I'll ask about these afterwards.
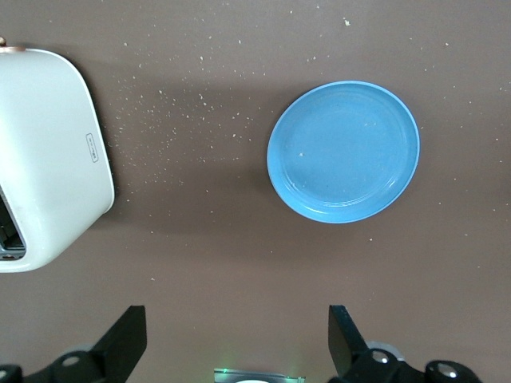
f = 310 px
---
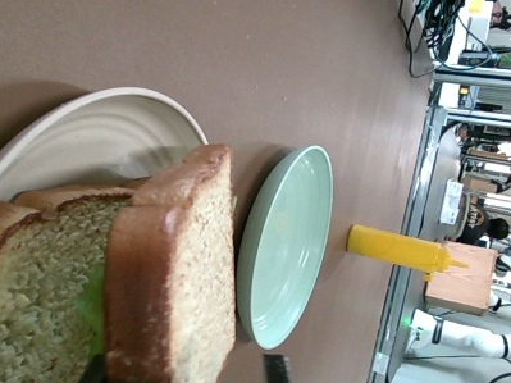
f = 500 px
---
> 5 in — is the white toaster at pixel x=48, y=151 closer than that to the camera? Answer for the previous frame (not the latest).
No
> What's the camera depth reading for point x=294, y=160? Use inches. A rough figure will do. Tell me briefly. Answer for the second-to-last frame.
I'd estimate 17 in.
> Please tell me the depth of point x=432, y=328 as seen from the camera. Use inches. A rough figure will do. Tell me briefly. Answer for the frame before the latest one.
It's 23 in away.
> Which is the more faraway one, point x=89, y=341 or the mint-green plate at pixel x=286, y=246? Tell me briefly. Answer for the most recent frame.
The mint-green plate at pixel x=286, y=246 is further.
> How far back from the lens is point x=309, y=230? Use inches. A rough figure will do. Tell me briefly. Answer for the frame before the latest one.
It's about 19 in away.
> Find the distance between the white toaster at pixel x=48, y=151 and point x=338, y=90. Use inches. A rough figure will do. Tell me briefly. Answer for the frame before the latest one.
About 13 in, straight-line.
